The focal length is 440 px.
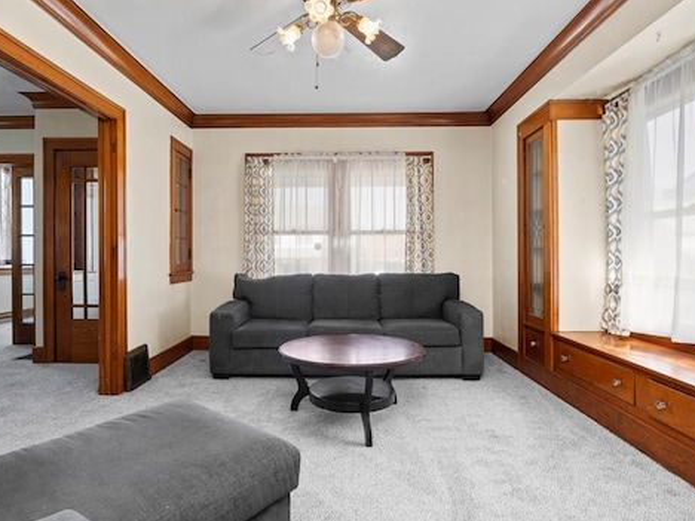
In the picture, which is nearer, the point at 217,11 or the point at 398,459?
the point at 398,459

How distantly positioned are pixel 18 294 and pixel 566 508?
228 inches

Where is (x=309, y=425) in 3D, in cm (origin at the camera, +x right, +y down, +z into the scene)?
(-24, 105, 279)

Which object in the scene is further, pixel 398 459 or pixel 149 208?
pixel 149 208

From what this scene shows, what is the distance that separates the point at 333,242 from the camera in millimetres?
5036

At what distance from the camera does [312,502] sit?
1910 mm

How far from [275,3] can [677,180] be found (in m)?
2.72

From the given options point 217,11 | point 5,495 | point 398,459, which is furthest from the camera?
point 217,11

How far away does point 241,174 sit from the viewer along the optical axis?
5042mm

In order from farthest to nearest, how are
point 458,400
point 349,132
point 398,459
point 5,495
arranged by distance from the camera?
point 349,132
point 458,400
point 398,459
point 5,495

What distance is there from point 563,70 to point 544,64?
24 centimetres

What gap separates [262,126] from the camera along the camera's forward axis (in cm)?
502

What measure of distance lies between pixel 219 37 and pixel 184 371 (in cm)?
285

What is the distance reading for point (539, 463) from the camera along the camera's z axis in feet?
7.54

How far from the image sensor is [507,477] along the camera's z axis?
7.09 feet

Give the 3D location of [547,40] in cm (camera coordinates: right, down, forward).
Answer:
(144, -159, 327)

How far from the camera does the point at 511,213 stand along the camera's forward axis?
14.5 ft

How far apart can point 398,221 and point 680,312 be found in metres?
2.83

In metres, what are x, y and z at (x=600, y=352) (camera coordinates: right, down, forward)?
(1.61, 0.59, 2.86)

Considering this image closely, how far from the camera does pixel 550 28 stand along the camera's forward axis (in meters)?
3.09

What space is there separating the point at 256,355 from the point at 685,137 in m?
3.45

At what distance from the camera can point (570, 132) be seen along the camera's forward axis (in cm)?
355

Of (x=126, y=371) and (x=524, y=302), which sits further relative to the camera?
(x=524, y=302)
